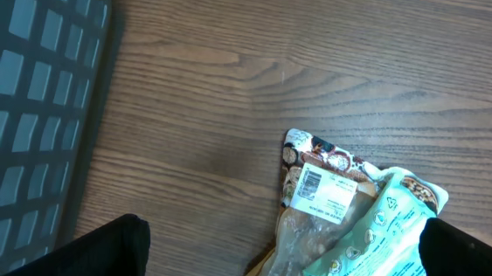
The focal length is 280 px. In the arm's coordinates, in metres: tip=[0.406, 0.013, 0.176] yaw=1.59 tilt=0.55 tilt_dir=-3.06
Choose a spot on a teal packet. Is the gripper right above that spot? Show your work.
Teal packet: at (371, 259)
Where the gripper would land: (287, 186)
Gap right in the picture ≈ 0.067 m
Gap up in the picture ≈ -0.055 m
Picture right, in the arm's axes = (cos(yaw), sin(yaw)) = (cos(1.59), sin(1.59)) = (-0.019, 1.000)
Picture up, in the arm's axes = (-sin(yaw), cos(yaw)) = (-1.000, -0.019)
Move = gap right * picture right + gap up * picture up = 0.067 * (-0.019, 1.000) + (-0.055) * (-1.000, -0.019) = (0.054, 0.068) m
Target = tip + move = (0.406, 0.013) + (0.054, 0.068) = (0.460, 0.081) m
Length of the move = sqrt(0.054^2 + 0.068^2) = 0.087 m
Lined up (within 0.02 m)? 0.087 >= 0.02, so no
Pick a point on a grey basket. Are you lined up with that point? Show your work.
Grey basket: at (55, 3)
Where the gripper would land: (287, 186)
Gap right in the picture ≈ -0.155 m
Gap up in the picture ≈ 0.127 m
Picture right, in the arm's axes = (cos(yaw), sin(yaw)) = (cos(1.59), sin(1.59)) = (-0.019, 1.000)
Picture up, in the arm's axes = (-sin(yaw), cos(yaw)) = (-1.000, -0.019)
Move = gap right * picture right + gap up * picture up = -0.155 * (-0.019, 1.000) + 0.127 * (-1.000, -0.019) = (-0.124, -0.157) m
Target = tip + move = (0.406, 0.013) + (-0.124, -0.157) = (0.282, -0.144) m
Length of the move = sqrt((-0.124)^2 + (-0.157)^2) = 0.200 m
Lined up (within 0.02 m)? 0.200 >= 0.02, so no
